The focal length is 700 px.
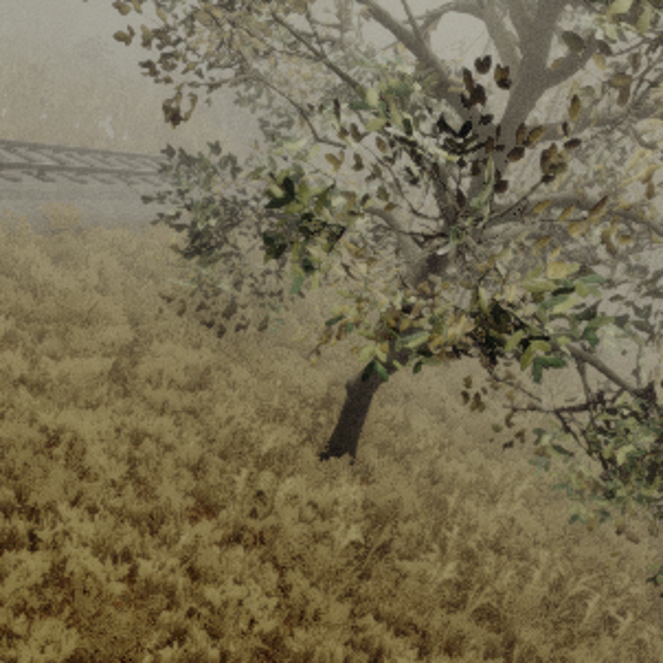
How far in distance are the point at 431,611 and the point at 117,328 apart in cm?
555

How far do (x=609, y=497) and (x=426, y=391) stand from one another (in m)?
5.50

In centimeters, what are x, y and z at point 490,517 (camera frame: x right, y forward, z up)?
(184, 793, -219)

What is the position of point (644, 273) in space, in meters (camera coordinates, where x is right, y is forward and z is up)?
(4.31, 10.16, 0.70)

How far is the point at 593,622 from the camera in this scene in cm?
717

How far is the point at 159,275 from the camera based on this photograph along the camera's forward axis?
13.0 m

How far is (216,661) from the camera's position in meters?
4.97

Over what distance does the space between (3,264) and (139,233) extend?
4.96 meters

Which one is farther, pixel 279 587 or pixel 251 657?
pixel 279 587

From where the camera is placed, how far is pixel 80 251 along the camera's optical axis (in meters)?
12.7

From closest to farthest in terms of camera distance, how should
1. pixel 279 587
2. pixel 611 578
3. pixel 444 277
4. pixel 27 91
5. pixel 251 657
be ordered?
pixel 251 657 < pixel 279 587 < pixel 611 578 < pixel 444 277 < pixel 27 91

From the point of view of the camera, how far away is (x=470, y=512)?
808 cm

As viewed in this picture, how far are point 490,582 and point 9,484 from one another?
15.6ft

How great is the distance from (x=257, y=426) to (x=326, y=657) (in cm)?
311

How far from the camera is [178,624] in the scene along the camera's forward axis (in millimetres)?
5247

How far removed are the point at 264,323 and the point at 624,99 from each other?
6205mm

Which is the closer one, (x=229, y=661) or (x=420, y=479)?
(x=229, y=661)

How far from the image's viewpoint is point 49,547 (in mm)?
5564

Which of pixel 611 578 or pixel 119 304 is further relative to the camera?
pixel 119 304

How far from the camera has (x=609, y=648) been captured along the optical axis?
7.04 metres

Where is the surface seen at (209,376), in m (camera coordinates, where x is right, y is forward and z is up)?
(-1.75, 10.04, -0.71)

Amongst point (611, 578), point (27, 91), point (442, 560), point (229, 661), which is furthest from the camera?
point (27, 91)

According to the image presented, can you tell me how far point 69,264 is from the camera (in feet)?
38.1
